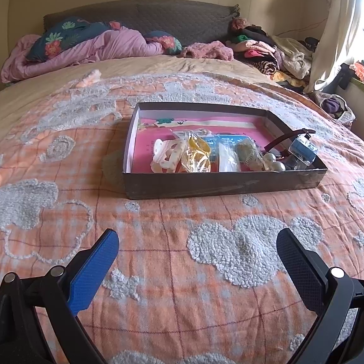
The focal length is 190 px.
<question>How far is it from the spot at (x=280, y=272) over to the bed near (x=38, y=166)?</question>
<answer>Straight line: 38.2 cm.</answer>
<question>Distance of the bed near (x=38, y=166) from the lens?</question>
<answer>The camera is 26.6 cm from the bed near (x=38, y=166).</answer>
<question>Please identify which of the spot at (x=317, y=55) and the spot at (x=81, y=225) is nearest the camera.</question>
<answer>The nearer one is the spot at (x=81, y=225).</answer>
